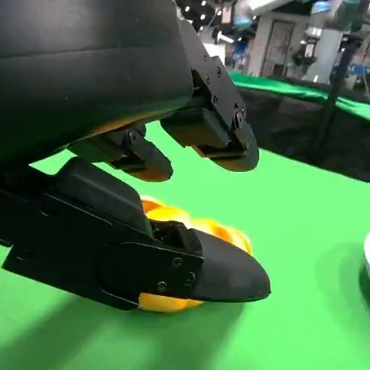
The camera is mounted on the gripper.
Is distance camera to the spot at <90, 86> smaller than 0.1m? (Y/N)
Y
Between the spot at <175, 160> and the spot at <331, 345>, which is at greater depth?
The spot at <175, 160>
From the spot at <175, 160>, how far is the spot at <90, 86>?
0.392m
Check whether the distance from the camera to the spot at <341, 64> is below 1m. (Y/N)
Y
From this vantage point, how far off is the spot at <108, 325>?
0.163m
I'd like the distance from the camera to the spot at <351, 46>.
0.751m
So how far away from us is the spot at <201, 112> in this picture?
0.110m
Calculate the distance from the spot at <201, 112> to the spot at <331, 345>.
0.156m
